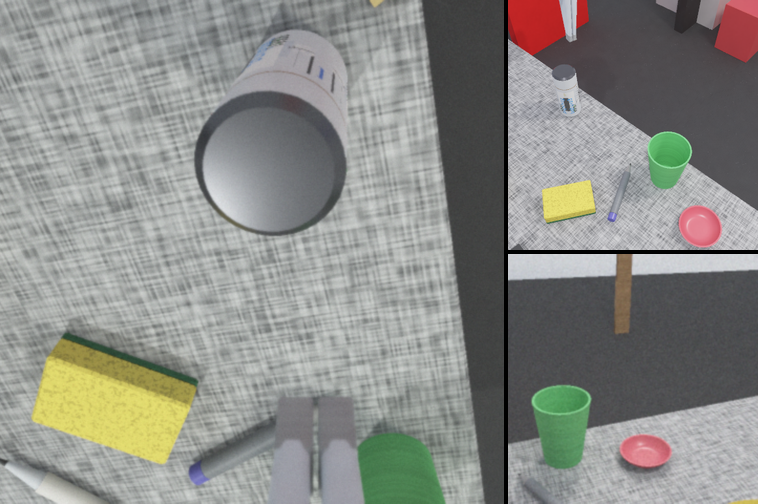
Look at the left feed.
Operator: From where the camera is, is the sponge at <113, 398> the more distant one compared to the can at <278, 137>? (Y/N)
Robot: Y
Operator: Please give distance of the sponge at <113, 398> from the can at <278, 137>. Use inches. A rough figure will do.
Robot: 11
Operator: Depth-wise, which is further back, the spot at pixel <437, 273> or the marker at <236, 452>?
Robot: marker at <236, 452>
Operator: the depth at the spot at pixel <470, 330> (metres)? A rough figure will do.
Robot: 1.26
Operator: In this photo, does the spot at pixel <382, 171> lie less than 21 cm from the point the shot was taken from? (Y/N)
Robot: N
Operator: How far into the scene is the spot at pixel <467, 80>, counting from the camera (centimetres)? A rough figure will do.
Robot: 101
